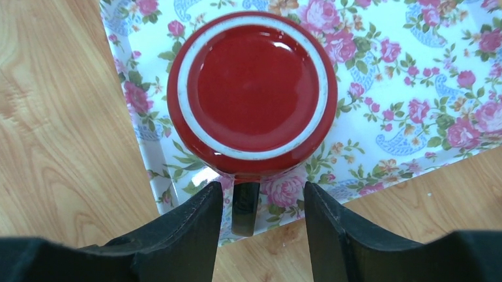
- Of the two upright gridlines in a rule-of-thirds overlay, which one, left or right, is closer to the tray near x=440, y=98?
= right
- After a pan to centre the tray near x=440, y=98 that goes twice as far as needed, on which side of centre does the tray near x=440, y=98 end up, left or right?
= left
